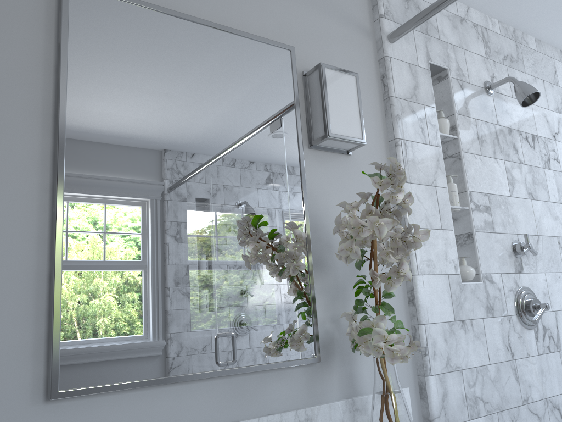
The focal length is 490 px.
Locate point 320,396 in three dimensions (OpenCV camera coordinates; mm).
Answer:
(112, 521, 1370)

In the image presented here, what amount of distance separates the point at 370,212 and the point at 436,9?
867mm

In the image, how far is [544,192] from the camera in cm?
469

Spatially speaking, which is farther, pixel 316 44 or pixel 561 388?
pixel 561 388

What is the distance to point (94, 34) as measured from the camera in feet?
3.94

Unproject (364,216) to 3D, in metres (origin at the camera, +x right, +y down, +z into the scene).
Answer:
(0.21, 0.01, 1.22)

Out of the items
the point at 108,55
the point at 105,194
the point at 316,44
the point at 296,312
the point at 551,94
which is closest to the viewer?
the point at 105,194

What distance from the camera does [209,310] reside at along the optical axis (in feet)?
3.98

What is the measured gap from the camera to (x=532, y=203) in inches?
183

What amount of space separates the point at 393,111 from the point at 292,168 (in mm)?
533

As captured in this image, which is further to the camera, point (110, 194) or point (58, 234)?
point (110, 194)

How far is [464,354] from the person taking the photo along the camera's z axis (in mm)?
4099

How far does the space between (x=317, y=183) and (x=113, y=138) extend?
64 cm

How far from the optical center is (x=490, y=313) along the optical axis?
4.20m

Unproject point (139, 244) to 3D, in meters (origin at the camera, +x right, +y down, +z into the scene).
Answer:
(-0.34, 0.08, 1.15)

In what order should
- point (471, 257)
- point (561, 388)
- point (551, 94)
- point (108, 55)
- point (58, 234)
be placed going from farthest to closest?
point (551, 94) > point (471, 257) > point (561, 388) > point (108, 55) > point (58, 234)

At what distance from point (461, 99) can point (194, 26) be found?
461 centimetres

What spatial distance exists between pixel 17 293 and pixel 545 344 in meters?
4.09

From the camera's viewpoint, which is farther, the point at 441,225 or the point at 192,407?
the point at 441,225

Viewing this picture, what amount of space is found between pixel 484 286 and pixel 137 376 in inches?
154

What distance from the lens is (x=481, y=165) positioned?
497cm

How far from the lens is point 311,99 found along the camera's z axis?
1.56m

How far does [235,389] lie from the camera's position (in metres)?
1.23
